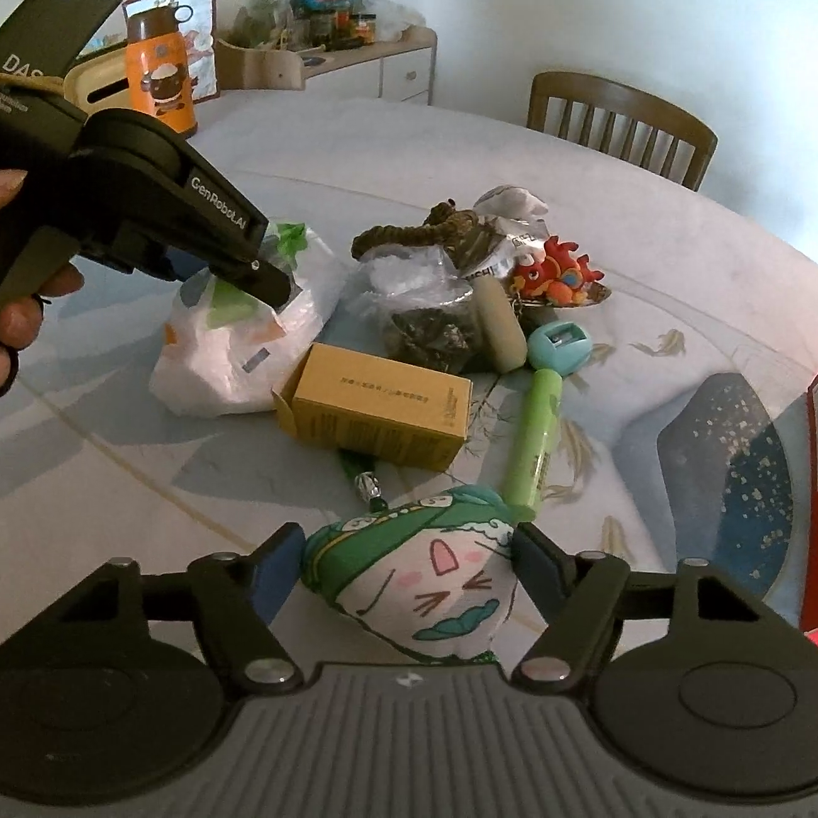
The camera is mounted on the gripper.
Question: With view-space z negative in front of the camera, would the soft plush toy at pixel [425, 572] or the green tube-like toy at pixel [537, 438] have a z of greater magnitude? Answer the green tube-like toy at pixel [537, 438] or the soft plush toy at pixel [425, 572].
Answer: The green tube-like toy

Question: Would the green tube-like toy at pixel [537, 438] need a longer hook than the soft plush toy at pixel [425, 572] to pull it in to the camera?
Answer: Yes

Question: Suppose the arm on whichever side of the frame is closer handles the green tube-like toy at pixel [537, 438]. Is that the left-side arm?
Answer: No

